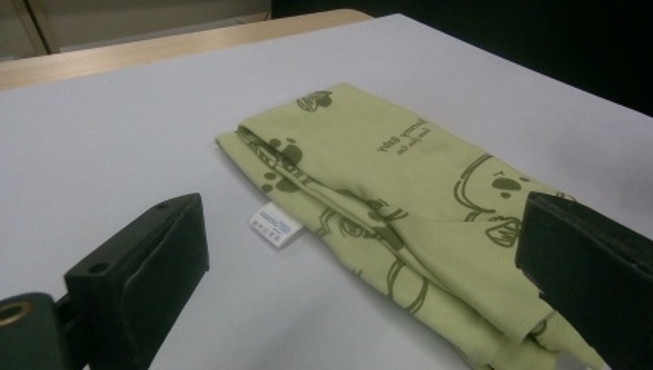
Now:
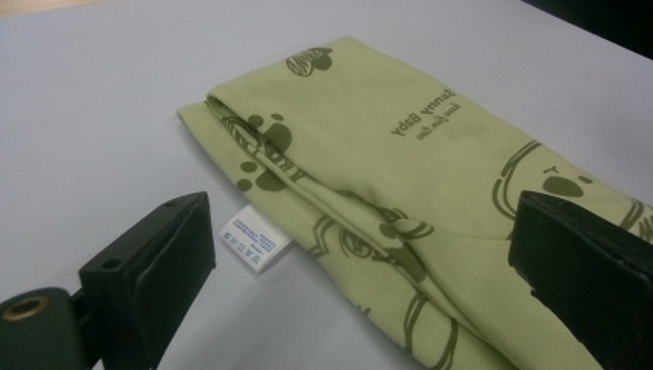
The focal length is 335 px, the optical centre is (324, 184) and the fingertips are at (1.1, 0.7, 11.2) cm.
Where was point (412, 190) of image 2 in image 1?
[393, 189]
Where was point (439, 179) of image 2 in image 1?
[414, 181]
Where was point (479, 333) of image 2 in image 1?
[446, 288]
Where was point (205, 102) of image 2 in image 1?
[236, 131]
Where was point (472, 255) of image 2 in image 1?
[437, 232]
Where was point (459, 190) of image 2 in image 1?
[429, 188]
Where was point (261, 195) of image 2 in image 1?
[280, 195]
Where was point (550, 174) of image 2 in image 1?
[498, 176]
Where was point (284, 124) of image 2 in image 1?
[296, 145]
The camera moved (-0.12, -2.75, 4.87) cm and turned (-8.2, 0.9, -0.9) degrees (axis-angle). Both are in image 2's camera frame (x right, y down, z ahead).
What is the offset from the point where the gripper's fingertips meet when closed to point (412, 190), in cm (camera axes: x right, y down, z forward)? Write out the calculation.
In image 1: (393, 189)
Lens distortion: small
Corrected for the turn = (393, 189) rotated by (8.2, -0.9, 0.9) degrees = (388, 142)
Shift in y = 142 - 190 = -48 px
Pixels from centre = 142 - 184 = -42 px
Depth = (focal length * move down - pixels from centre * move ahead) / shift = (335 * (-2.75) - (-42) * 4.87) / (-48) = (-921.25 - (-204.54)) / (-48) = -716.71 / (-48) = 14.9 cm
Right of the camera = (x - centre x) * depth / focal length = (412 - 324) * 14.9 / 335 = 3.9 cm
Down from the camera = (y - centre y) * depth / focal length = (190 - 184) * 14.9 / 335 = 0.3 cm
From the fingertips = (right, down, depth) - fingertips = (3.9, 0.3, 14.9) - (1.1, 0.7, 11.2) = (2.8, -0.4, 3.7) cm
Between the fingers? no
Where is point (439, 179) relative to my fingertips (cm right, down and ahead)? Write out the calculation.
In image 1: (414, 181)
Lens distortion: small
Corrected for the turn = (414, 181) rotated by (8.2, -0.9, 0.9) degrees = (410, 134)
Shift in y = 134 - 179 = -45 px
Pixels from centre = 134 - 184 = -50 px
Depth = (focal length * move down - pixels from centre * move ahead) / shift = (335 * (-2.75) - (-50) * 4.87) / (-45) = (-921.25 - (-243.5)) / (-45) = -677.75 / (-45) = 15.1 cm
Right of the camera = (x - centre x) * depth / focal length = (439 - 324) * 15.1 / 335 = 5.2 cm
Down from the camera = (y - centre y) * depth / focal length = (179 - 184) * 15.1 / 335 = -0.2 cm
From the fingertips = (right, down, depth) - fingertips = (5.2, -0.2, 15.1) - (1.1, 0.7, 11.2) = (4.1, -0.9, 3.9) cm
Between the fingers? no
